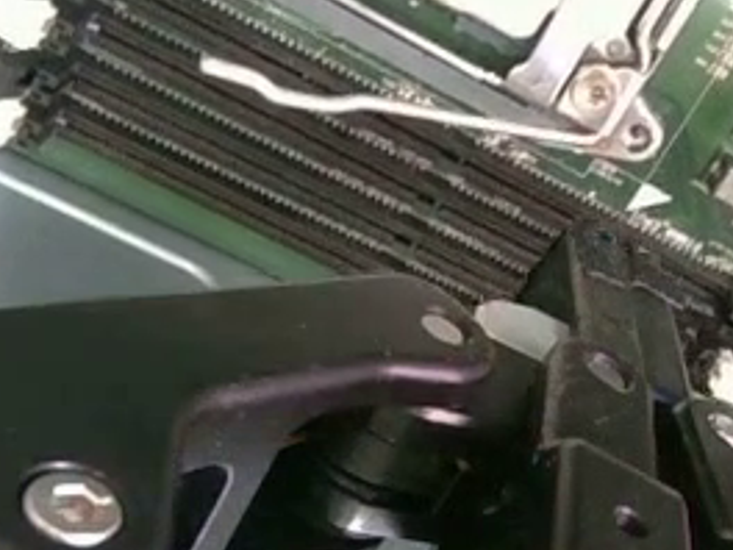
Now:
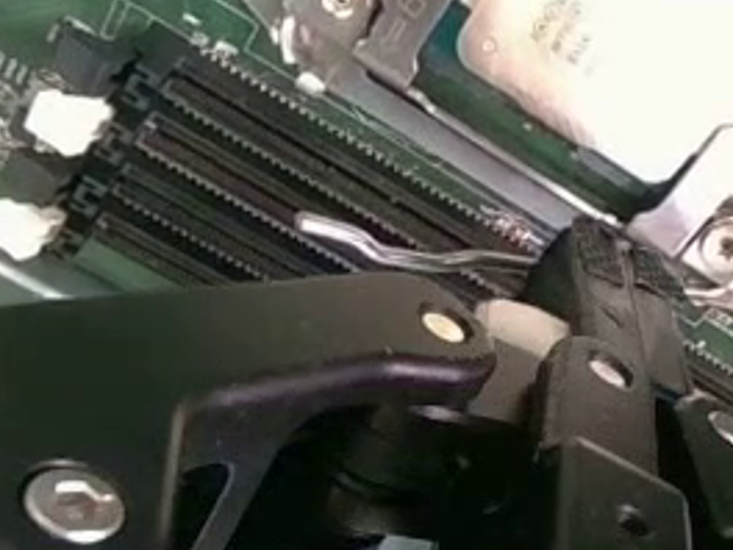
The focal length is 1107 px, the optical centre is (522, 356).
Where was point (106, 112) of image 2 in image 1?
[52, 10]
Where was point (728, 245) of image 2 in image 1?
[595, 92]
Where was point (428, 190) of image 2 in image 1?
[337, 69]
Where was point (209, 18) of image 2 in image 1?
out of view
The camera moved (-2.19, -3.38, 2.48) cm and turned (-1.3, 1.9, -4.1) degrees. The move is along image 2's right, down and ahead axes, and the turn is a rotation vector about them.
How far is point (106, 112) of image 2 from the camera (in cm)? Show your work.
Match in image 1: (52, 10)
Lens distortion: small
With the camera's turn undone = (52, 10) rotated by (1.3, -1.9, 4.1) degrees = (32, -58)
Shift in y = -58 - 112 = -170 px
Pixels from centre = -58 - 356 = -414 px
Depth = (focal length × move down - pixels from centre × move ahead) / shift = (1107 × (-3.38) - (-414) × 2.48) / (-170) = (-3741.66 - (-1026.72)) / (-170) = -2714.94 / (-170) = 16.0 cm
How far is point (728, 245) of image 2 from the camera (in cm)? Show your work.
Match in image 1: (595, 92)
Lens distortion: small
With the camera's turn undone = (595, 92) rotated by (1.3, -1.9, 4.1) degrees = (578, 70)
Shift in y = 70 - 245 = -175 px
Pixels from centre = 70 - 356 = -286 px
Depth = (focal length × move down - pixels from centre × move ahead) / shift = (1107 × (-3.38) - (-286) × 2.48) / (-175) = (-3741.66 - (-709.28)) / (-175) = -3032.38 / (-175) = 17.3 cm
